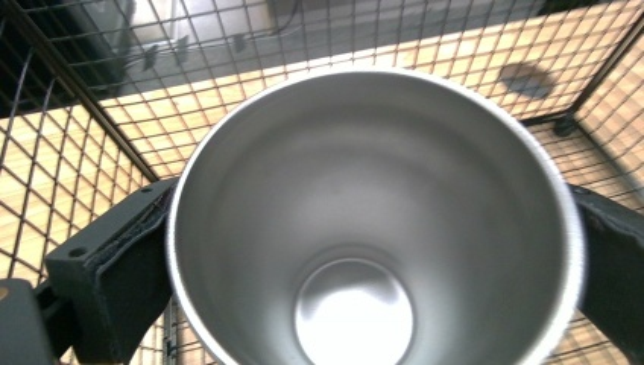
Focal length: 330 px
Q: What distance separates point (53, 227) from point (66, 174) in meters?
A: That's roughly 0.049 meters.
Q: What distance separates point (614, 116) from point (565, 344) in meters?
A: That's roughly 0.199 meters.
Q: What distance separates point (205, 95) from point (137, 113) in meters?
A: That's roughly 0.063 meters.
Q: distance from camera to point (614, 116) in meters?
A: Roughly 0.269 meters from the viewpoint.
